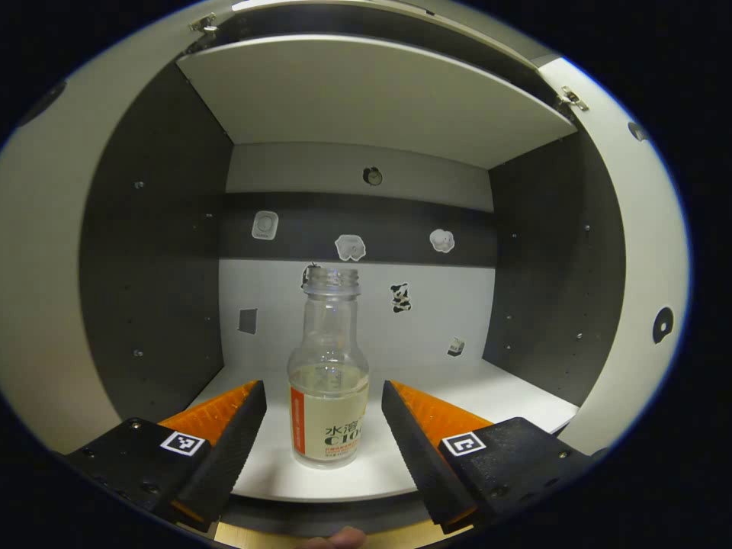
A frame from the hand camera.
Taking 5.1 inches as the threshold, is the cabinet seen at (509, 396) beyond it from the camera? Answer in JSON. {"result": true}
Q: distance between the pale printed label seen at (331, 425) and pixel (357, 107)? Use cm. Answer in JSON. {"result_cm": 38.8}
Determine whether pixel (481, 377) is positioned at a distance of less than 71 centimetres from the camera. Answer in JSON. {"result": true}
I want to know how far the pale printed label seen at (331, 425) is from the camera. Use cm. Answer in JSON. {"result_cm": 14.1}
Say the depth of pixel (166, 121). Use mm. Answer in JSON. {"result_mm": 125}
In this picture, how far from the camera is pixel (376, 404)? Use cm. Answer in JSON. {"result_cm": 28.3}
